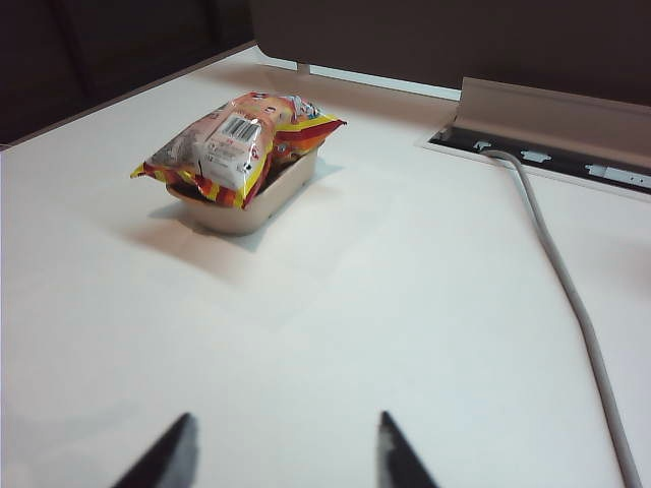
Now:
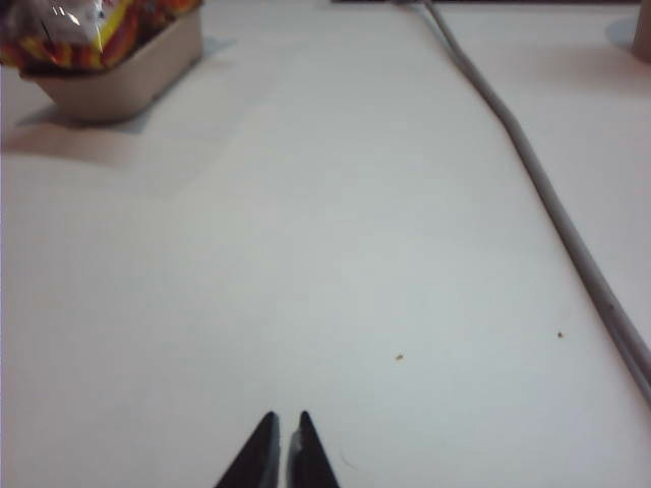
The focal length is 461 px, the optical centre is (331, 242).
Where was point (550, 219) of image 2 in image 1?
[610, 447]
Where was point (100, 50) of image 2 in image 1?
[243, 197]
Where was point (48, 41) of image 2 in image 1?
[200, 175]
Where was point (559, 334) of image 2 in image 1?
out of view
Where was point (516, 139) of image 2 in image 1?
[588, 349]
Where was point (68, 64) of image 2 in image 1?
[213, 198]
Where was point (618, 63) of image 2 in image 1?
out of view
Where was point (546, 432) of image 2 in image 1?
out of view
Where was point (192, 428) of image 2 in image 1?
out of view
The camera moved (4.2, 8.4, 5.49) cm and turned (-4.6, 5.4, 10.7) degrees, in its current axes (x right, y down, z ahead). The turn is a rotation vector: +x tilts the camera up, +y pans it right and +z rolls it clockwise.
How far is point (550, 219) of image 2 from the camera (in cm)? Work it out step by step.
In image 1: (610, 447)
Lens distortion: small
With the camera's turn undone = (610, 447) rotated by (4.6, -5.4, -10.7) degrees = (574, 348)
Shift in y = 348 - 219 = 129 px
Pixels from centre = 348 - 242 = 106 px
Depth = (focal length * move down - pixels from centre * move ahead) / shift = (461 * 8.4 - 106 * 5.49) / 129 = (3872.4 - 581.94) / 129 = 3290.46 / 129 = 25.5 cm
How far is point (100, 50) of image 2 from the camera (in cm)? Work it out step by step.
In image 1: (243, 197)
Lens distortion: small
With the camera's turn undone = (243, 197) rotated by (4.6, -5.4, -10.7) degrees = (185, 180)
Shift in y = 180 - 50 = 130 px
Pixels from centre = 180 - 242 = -62 px
Depth = (focal length * move down - pixels from centre * move ahead) / shift = (461 * 8.4 - (-62) * 5.49) / 130 = (3872.4 - (-340.38)) / 130 = 4212.78 / 130 = 32.4 cm
